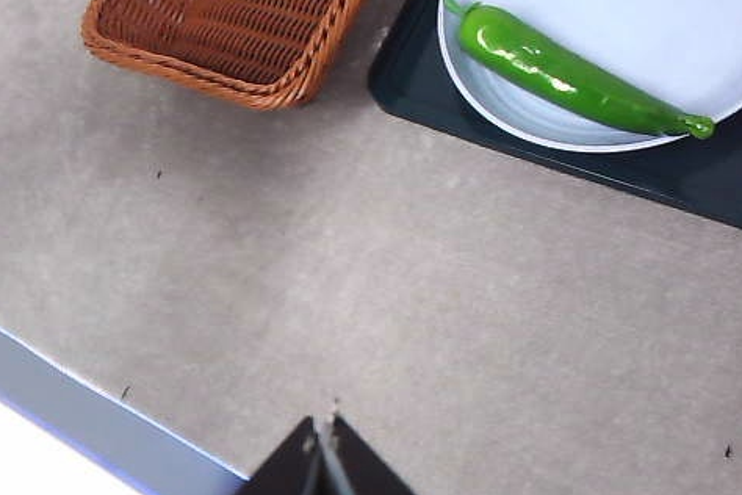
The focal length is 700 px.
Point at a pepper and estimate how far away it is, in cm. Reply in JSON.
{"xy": [572, 69], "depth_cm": 38.9}
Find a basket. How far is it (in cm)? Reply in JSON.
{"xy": [265, 19], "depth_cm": 49.2}
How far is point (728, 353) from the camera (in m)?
0.348
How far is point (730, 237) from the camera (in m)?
0.363
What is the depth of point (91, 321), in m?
0.489
